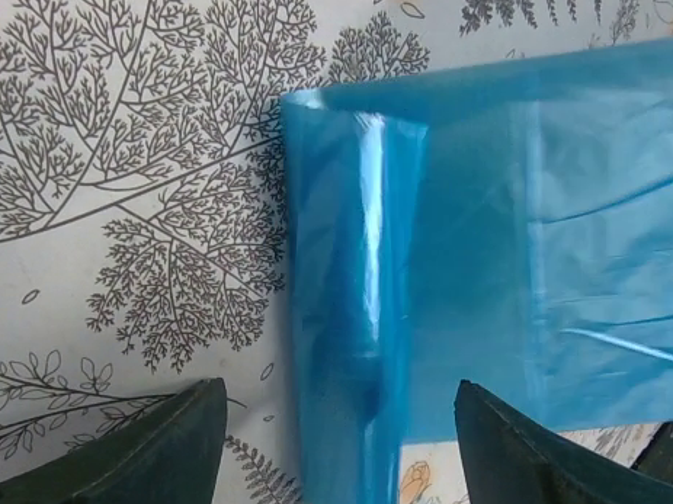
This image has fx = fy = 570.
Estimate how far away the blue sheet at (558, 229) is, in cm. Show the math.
Real span ≈ 11.3 cm
Edge pixels: (533, 59), (587, 427)
Span in pixels = √((587 - 533)² + (427 - 59)²) = 372 px
Distance = focal length × real span / span in pixels = 570 × 11.3 / 372 = 17.3 cm
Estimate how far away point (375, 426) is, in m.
0.159
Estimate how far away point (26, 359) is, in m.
0.120
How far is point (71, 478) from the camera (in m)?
0.082
